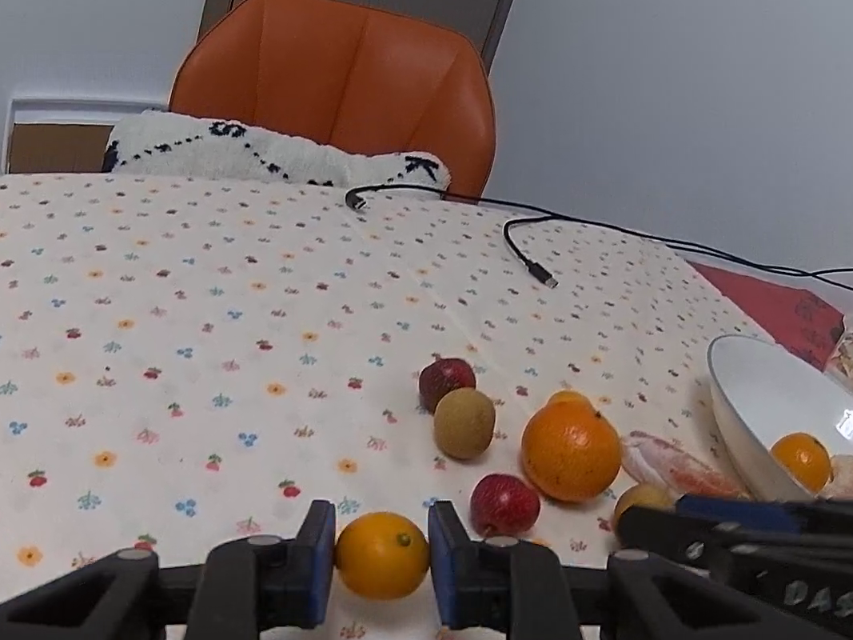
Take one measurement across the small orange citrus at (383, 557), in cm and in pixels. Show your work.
Real span ~ 2.2 cm
Opposite edges: (383, 512), (383, 601)
Span in the image = 601 - 512 = 89 px
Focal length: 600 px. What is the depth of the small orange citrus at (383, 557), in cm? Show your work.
Depth = focal length * real span / span in the image = 600 * 2.2 / 89 = 14.8 cm
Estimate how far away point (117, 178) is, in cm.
39.2
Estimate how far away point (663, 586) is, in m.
0.088
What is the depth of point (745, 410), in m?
0.338
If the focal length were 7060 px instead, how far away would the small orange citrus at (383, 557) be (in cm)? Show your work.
Depth = focal length * real span / span in the image = 7060 * 2.2 / 89 = 174.5 cm
